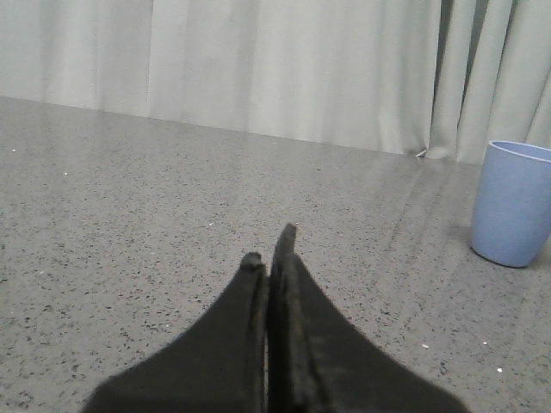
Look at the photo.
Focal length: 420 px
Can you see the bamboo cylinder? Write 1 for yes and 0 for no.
0

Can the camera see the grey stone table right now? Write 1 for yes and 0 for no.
1

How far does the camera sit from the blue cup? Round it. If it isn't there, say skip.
The blue cup sits 37 centimeters from the camera.

